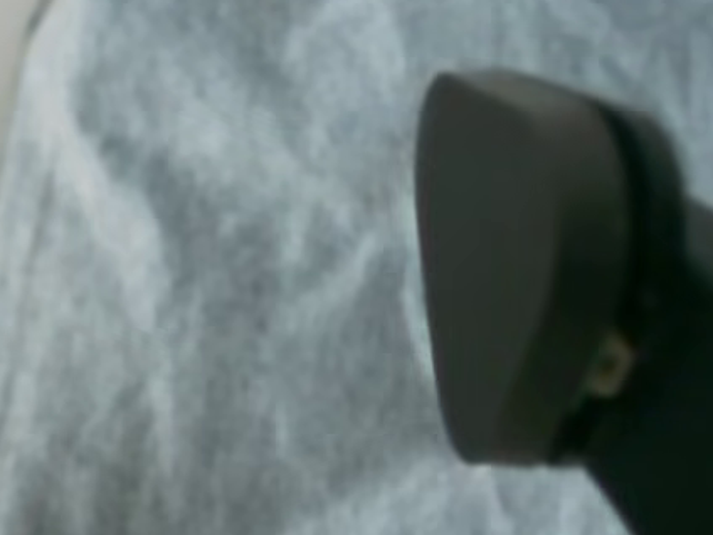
Q: Between the spot at column 47, row 46 and the spot at column 522, row 367, which is further from where the shot was taken? Tell me briefly.
A: Farther: the spot at column 47, row 46
Q: Is the spot at column 537, row 233 located more distant from the camera compared to the spot at column 651, row 51?
A: no
Q: Of the two, the spot at column 322, row 169 and the spot at column 710, row 438, which one is farther back? Answer in a sentence.
A: The spot at column 322, row 169 is deeper.
Q: I want to know how far the spot at column 170, row 9 is from the camera. [centimeters] Tell me briefly.
A: Close to 21.8 cm.
